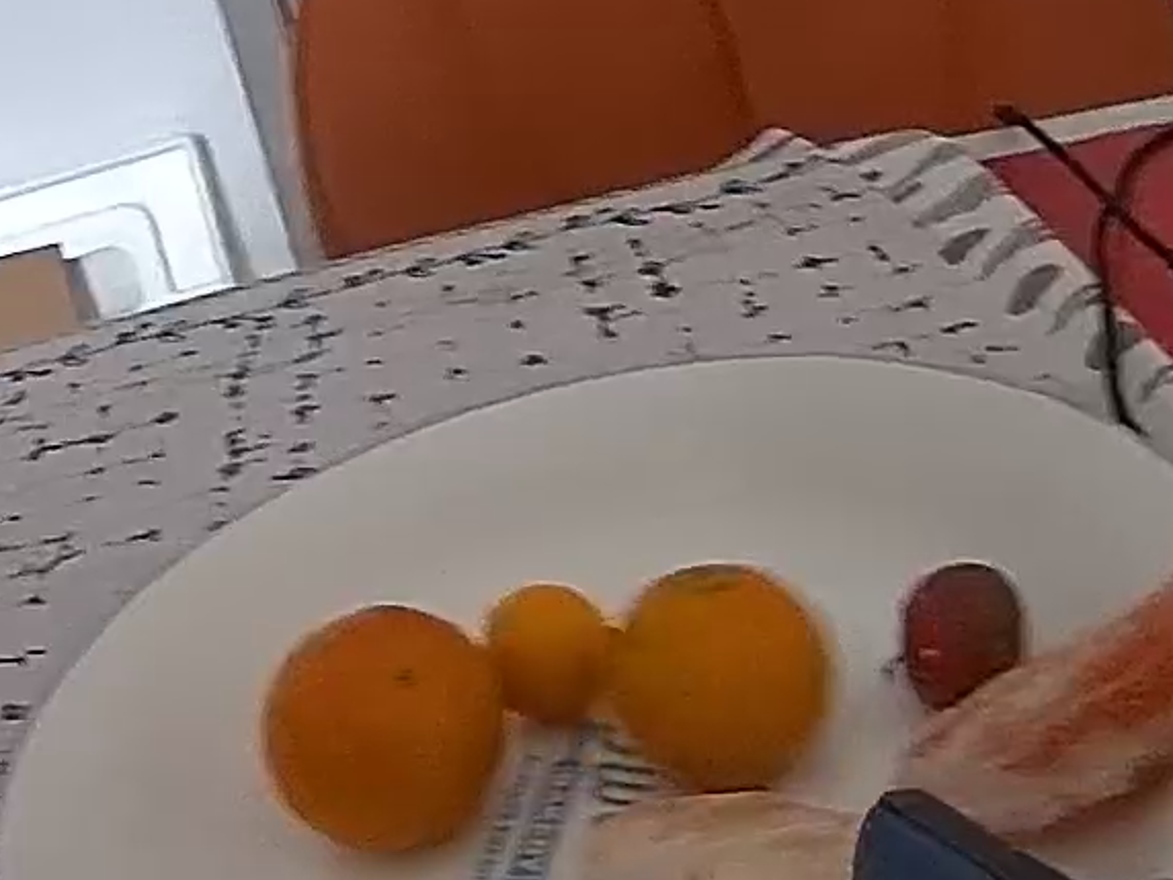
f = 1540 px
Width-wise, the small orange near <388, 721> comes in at 4.0 centimeters.
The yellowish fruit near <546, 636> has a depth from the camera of 27.2 centimeters.
